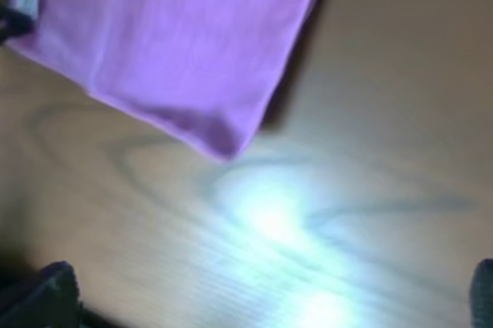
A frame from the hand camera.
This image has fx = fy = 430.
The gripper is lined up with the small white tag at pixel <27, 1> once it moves 23.1 centimetres left and 2.0 centimetres up.
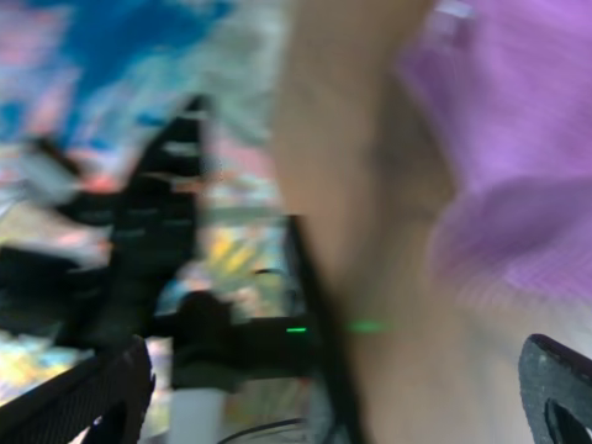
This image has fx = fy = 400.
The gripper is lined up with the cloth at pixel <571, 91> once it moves 10.4 centimetres right and 5.0 centimetres up.
